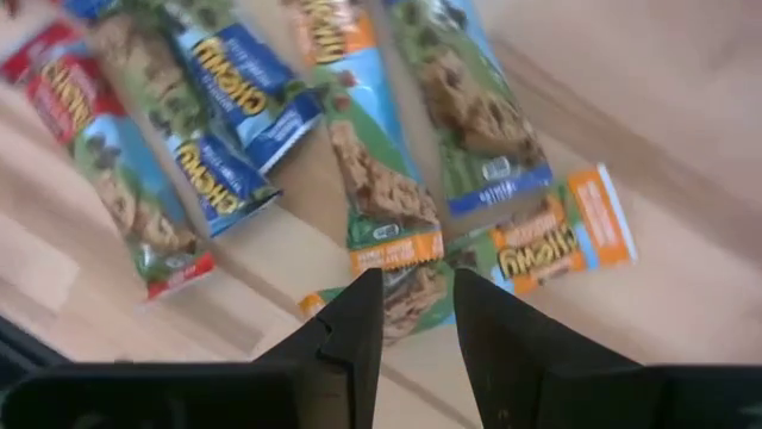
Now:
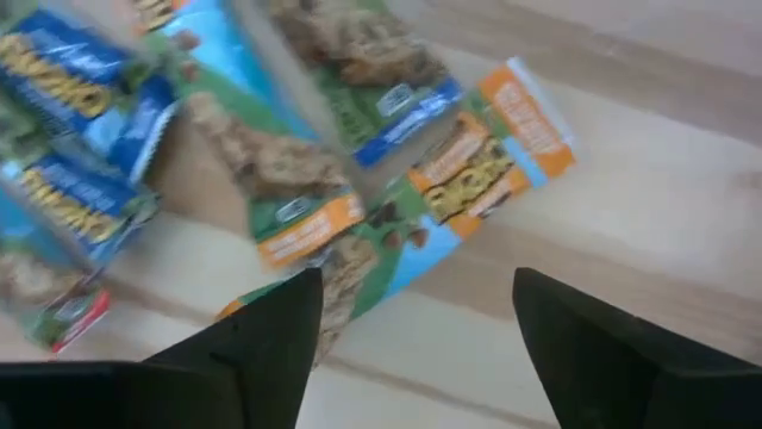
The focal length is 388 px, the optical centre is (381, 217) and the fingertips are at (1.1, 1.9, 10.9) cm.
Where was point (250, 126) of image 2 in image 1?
[375, 158]
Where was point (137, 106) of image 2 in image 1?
[282, 114]
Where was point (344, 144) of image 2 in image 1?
[443, 191]
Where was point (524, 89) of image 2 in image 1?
[603, 191]
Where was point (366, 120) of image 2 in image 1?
[468, 179]
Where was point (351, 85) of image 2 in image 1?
[467, 150]
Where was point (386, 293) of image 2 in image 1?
[443, 321]
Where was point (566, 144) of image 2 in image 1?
[624, 243]
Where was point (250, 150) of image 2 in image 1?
[371, 177]
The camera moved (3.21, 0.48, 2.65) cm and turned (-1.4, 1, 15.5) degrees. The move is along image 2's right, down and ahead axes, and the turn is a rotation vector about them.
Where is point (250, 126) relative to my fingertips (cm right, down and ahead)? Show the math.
Match in image 1: (375, 158)
Lens distortion: small
Corrected for the turn = (375, 158) rotated by (1.4, -1, -15.5) degrees = (351, 153)
Parallax in x = 351 - 250 = 101 px
Pixels from centre = 351 - 381 = -30 px
Depth = (focal length * move right - pixels from centre * move ahead) / parallax = (388 * 3.21 - (-30) * 2.65) / 101 = (1245.48 - (-79.5)) / 101 = 1324.98 / 101 = 13.1 cm
Right of the camera = (x - centre x) * depth / focal length = (250 - 381) * 13.1 / 388 = -4.4 cm
Down from the camera = (y - centre y) * depth / focal length = (126 - 217) * 13.1 / 388 = -3.1 cm
From the fingertips = (right, down, depth) - fingertips = (-4.4, -3.1, 13.1) - (1.1, 1.9, 10.9) = (-5.5, -5.0, 2.2) cm
Between the fingers? no
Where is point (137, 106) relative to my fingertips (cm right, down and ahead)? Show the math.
Match in image 1: (282, 114)
Lens distortion: small
Corrected for the turn = (282, 114) rotated by (1.4, -1, -15.5) degrees = (249, 135)
Parallax in x = 249 - 137 = 112 px
Pixels from centre = 249 - 381 = -132 px
Depth = (focal length * move right - pixels from centre * move ahead) / parallax = (388 * 3.21 - (-132) * 2.65) / 112 = (1245.48 - (-349.8)) / 112 = 1595.28 / 112 = 14.2 cm
Right of the camera = (x - centre x) * depth / focal length = (137 - 381) * 14.2 / 388 = -8.9 cm
Down from the camera = (y - centre y) * depth / focal length = (106 - 217) * 14.2 / 388 = -4.1 cm
From the fingertips = (right, down, depth) - fingertips = (-8.9, -4.1, 14.2) - (1.1, 1.9, 10.9) = (-10.0, -6.0, 3.3) cm
Between the fingers? no
